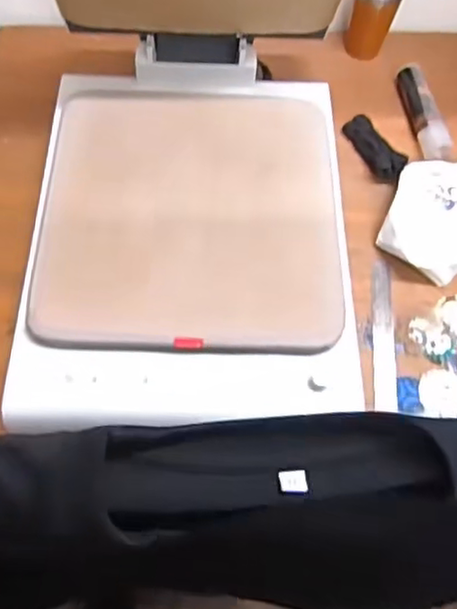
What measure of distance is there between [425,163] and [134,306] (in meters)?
0.537

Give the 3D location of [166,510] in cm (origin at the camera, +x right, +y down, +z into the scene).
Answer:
(-2.7, 8.9, 28.8)

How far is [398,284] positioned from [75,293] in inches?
17.74

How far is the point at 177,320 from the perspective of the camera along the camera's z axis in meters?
0.780

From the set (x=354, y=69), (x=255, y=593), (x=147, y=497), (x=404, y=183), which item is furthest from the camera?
(x=354, y=69)

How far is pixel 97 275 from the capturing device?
0.785 meters

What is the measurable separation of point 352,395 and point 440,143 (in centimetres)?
46.6

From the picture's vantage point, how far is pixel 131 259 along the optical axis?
0.804m

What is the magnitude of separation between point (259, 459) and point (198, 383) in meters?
0.464

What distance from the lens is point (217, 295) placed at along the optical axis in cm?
80.6

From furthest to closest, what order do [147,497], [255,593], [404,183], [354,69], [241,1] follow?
[354,69]
[404,183]
[241,1]
[255,593]
[147,497]

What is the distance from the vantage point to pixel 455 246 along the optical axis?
893mm

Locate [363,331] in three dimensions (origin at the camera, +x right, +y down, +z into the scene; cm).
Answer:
(18.8, 3.5, 89.0)

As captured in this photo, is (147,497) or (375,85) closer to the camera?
(147,497)

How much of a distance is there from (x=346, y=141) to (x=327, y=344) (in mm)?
402

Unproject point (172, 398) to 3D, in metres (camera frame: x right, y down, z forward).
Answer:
(-0.067, 0.108, 0.761)

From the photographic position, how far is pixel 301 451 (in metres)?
0.300

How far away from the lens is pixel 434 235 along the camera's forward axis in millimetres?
899

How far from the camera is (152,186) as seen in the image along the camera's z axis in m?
0.843

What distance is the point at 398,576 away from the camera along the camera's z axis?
67.8 cm

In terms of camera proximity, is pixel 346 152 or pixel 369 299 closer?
pixel 369 299

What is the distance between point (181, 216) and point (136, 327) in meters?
0.169

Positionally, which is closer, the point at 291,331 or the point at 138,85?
the point at 291,331
